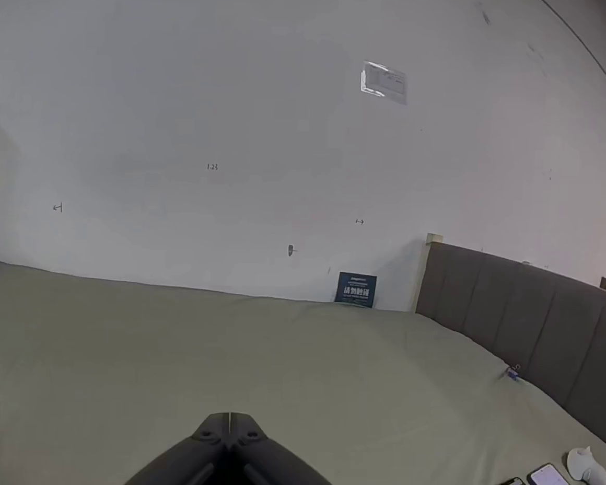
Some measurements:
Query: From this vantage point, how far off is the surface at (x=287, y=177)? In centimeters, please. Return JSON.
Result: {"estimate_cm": 114.4}
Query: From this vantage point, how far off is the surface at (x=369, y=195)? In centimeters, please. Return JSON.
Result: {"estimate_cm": 123.3}
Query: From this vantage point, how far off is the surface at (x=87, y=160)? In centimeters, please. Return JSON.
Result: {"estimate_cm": 94.2}
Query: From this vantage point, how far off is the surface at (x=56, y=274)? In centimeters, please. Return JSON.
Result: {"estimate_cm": 89.1}
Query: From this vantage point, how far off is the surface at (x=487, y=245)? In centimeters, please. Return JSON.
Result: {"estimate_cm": 141.9}
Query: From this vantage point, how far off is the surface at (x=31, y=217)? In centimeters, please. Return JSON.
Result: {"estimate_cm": 88.9}
